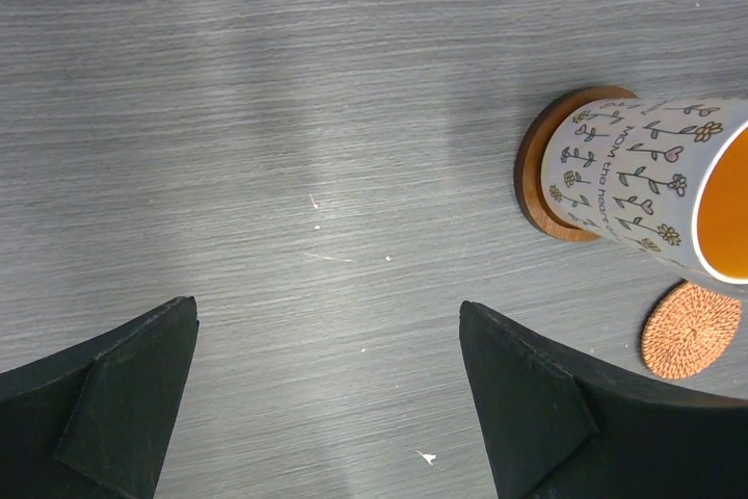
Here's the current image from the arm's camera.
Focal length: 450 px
[request] Measured only along the gripper's pointing direction, how far away from the fingertips is the patterned cup? (Unit: m) Roughly is fine.
[reply] 0.09 m
[request] How far in the gripper's pointing direction does the woven coaster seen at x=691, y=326 lie beyond the fingertips? (Unit: m) Roughly is fine.
[reply] 0.12 m
[request] For alignment with the patterned cup, would you move the gripper left or right?
[reply] Right
[request] Identify whether the woven coaster is left or right of the gripper in the image.
[reply] Right
